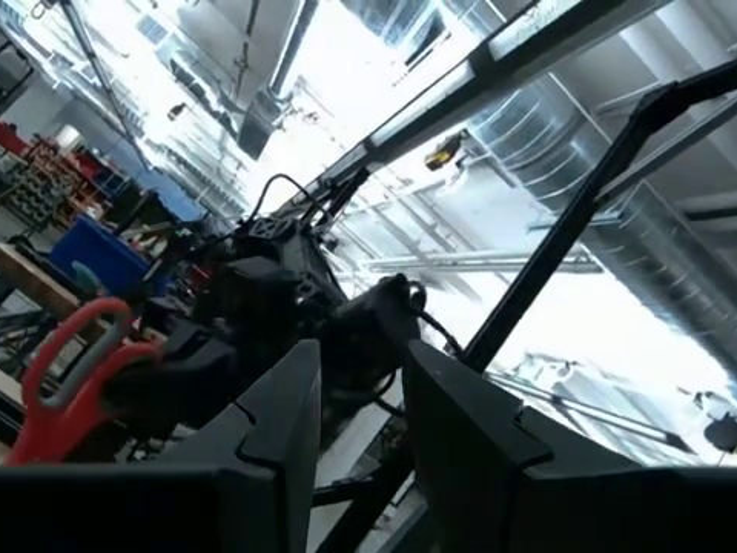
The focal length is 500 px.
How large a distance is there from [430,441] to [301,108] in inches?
178.02

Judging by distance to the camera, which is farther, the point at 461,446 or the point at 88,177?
the point at 88,177

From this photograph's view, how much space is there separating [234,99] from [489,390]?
18.249 feet

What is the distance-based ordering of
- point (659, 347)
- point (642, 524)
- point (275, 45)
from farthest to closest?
point (275, 45) > point (659, 347) > point (642, 524)

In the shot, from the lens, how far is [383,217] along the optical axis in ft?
16.905

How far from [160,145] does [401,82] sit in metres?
3.312

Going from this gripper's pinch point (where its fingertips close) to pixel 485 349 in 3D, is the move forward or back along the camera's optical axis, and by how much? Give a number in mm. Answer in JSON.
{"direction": "forward", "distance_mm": 662}

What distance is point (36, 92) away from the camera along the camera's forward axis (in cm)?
479.3

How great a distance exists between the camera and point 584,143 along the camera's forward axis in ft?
8.320

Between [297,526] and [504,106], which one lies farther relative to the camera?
[504,106]

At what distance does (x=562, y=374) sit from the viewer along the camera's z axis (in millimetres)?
4543

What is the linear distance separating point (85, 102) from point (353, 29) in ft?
11.265

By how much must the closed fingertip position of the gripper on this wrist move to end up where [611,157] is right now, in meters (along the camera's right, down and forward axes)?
(0.394, -0.214, 0.735)

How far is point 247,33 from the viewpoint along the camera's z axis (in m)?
4.133

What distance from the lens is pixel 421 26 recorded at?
7.971 ft

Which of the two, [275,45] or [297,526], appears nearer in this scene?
[297,526]

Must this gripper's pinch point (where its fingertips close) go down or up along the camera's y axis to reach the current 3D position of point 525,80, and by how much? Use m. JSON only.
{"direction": "up", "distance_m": 0.690}

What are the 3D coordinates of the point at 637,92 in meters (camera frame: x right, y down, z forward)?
(1.246, -0.853, 2.416)

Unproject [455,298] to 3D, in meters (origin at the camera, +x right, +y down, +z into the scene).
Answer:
(0.862, 0.226, 5.120)

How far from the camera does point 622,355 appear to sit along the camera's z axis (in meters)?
4.092

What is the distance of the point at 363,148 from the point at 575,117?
1123 mm

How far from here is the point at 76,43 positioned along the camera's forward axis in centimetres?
492.4

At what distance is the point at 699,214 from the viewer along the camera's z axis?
2771 mm

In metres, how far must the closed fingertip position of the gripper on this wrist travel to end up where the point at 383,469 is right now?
0.667

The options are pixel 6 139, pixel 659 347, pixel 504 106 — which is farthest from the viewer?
pixel 6 139

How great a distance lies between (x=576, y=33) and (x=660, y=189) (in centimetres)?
171.6

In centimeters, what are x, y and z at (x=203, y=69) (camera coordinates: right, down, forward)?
(-171.8, -214.6, 503.6)
